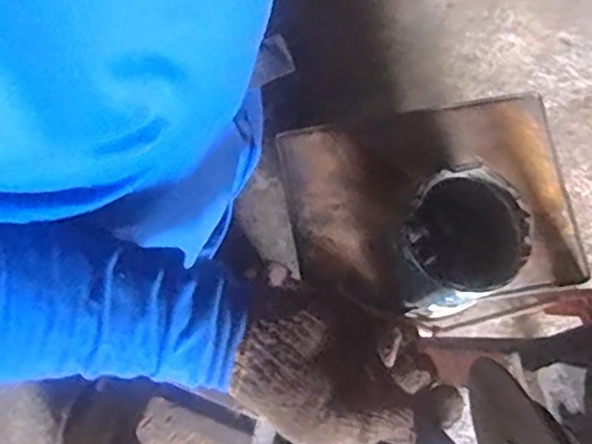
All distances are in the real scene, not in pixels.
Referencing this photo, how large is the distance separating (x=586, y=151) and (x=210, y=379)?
1269mm

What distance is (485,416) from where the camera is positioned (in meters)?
0.53

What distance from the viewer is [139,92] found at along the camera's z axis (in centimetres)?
38.1

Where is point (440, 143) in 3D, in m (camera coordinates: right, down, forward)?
(0.234, -0.128, 1.104)

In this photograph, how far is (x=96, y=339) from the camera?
416 millimetres

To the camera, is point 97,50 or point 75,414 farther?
point 75,414

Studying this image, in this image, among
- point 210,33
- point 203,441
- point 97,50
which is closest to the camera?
point 97,50

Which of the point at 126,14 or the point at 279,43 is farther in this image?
the point at 279,43

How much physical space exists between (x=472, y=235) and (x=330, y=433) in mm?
651

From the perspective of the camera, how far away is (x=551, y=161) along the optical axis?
3.678 ft

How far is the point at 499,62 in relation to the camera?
4.948 feet

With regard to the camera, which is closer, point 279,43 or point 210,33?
point 210,33

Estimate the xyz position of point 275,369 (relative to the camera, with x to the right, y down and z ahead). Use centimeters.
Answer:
(-1.3, 9.6, 43.9)

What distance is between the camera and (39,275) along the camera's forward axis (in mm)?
412

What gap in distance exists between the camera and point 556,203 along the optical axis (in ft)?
3.63

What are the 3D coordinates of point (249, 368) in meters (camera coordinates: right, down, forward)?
(-0.031, 0.096, 0.442)

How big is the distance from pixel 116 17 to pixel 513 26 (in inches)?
54.35

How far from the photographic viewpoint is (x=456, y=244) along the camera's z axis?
3.376 feet

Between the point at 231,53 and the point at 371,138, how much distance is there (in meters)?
0.71

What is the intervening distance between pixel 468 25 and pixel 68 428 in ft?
3.92

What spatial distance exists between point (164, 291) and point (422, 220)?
67.0 centimetres

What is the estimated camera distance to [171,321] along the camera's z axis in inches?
17.17

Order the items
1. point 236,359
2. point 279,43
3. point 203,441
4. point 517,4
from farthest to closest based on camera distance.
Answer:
point 517,4
point 203,441
point 279,43
point 236,359
